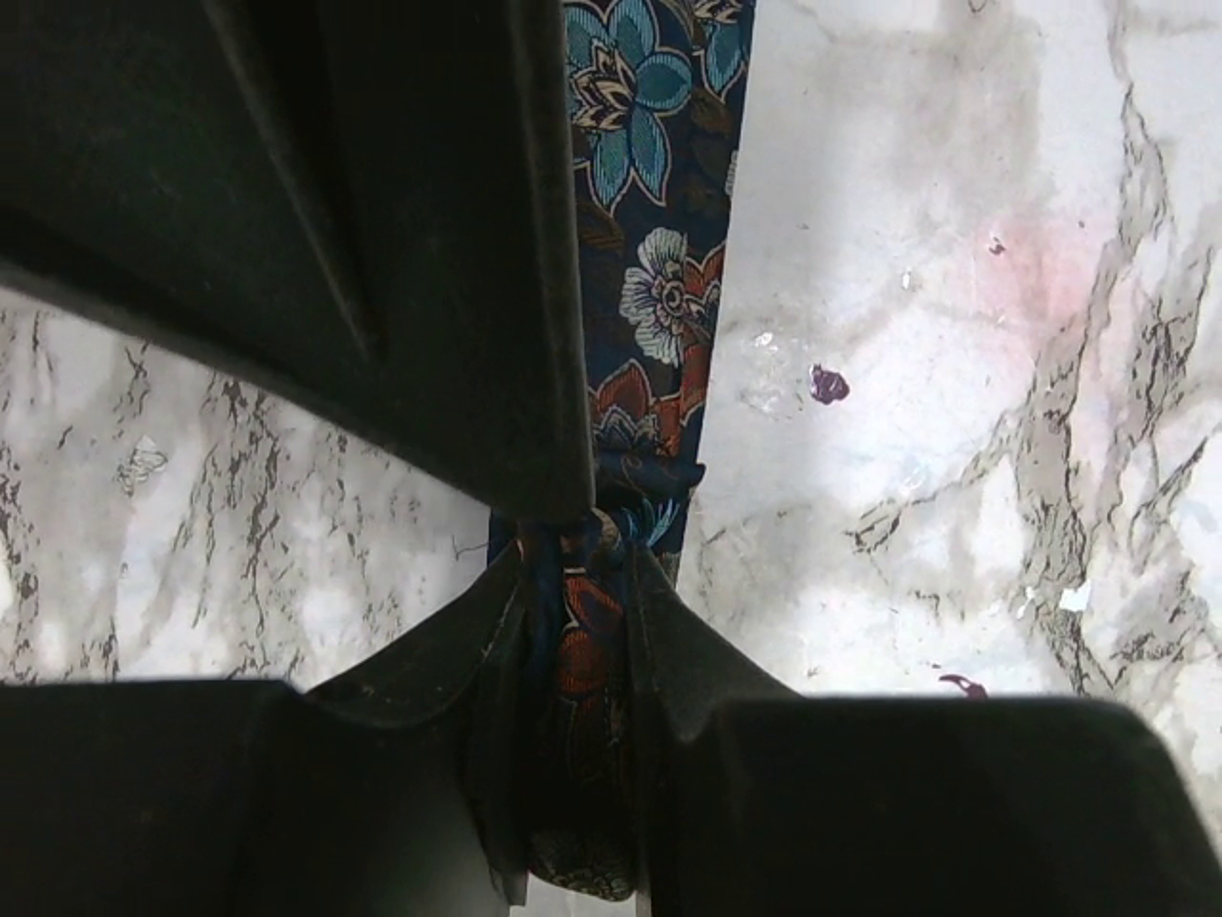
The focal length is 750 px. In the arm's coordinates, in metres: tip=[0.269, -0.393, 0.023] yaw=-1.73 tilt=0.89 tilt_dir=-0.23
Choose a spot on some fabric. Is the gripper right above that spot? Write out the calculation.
Fabric: at (655, 65)
Going straight down, the gripper lands at: (584, 561)
Error right in the image ~ 0.013 m
Error up in the image ~ 0.095 m
Image right, in the arm's axes = (cos(yaw), sin(yaw)) = (cos(-1.73), sin(-1.73)) = (-0.159, -0.987)
Image up, in the arm's axes = (-sin(yaw), cos(yaw)) = (0.987, -0.159)
Move = error right * image right + error up * image up = 0.013 * (-0.159, -0.987) + 0.095 * (0.987, -0.159) = (0.092, -0.028) m
Target = tip + move = (0.269, -0.393) + (0.092, -0.028) = (0.361, -0.421) m
Distance to move = sqrt(0.092**2 + (-0.028)**2) = 0.096 m
Lined up (within 0.02 m)? 0.096 >= 0.02, so no
